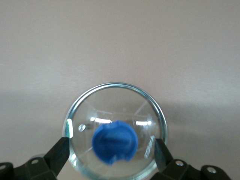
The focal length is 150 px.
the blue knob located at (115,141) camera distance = 19.2 cm
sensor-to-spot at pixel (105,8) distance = 25.8 cm
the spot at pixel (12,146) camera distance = 24.9 cm
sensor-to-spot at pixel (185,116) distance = 25.2 cm
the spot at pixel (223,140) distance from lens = 25.0 cm
